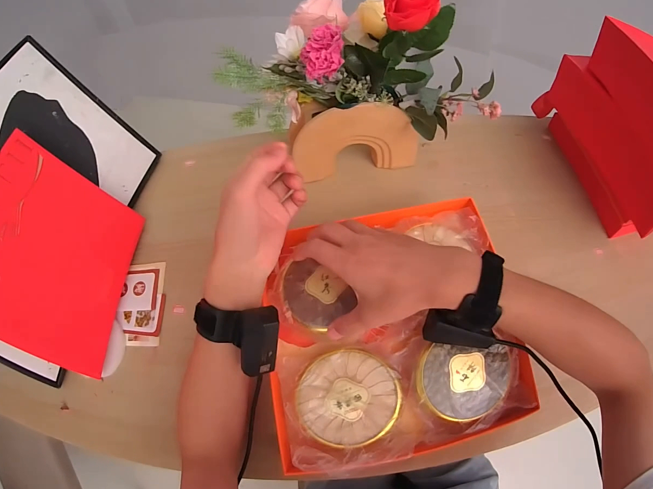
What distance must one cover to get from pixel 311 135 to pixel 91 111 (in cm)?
41.1

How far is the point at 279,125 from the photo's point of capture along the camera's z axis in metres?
0.428

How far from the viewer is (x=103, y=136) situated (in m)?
0.483

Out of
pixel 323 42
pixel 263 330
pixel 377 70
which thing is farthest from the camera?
pixel 377 70

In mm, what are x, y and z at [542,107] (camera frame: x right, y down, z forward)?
(448, -273, 535)

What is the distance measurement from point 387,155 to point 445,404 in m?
0.386

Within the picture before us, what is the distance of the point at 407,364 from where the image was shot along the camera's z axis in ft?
1.146

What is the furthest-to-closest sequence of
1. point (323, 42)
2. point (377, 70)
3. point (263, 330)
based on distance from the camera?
point (377, 70)
point (323, 42)
point (263, 330)

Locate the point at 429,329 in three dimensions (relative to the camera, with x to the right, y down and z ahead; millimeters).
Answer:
(99, 83, 304)

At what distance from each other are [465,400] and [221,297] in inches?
10.80

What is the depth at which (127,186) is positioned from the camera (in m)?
0.536

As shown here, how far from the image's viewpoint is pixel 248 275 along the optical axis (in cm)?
30.9

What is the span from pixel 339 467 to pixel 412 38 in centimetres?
44.2

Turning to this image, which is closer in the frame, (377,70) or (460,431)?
(460,431)

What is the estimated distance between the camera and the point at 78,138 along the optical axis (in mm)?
443

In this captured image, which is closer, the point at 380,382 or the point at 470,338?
the point at 470,338

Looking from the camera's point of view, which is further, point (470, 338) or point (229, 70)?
point (229, 70)

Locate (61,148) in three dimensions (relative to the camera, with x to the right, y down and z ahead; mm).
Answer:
(-456, -161, 421)

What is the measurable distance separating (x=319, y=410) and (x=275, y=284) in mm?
156

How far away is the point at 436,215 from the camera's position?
41.3 centimetres

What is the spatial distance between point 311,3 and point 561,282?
1.760ft

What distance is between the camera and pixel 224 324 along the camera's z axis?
0.299m

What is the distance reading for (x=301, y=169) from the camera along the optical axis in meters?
0.498
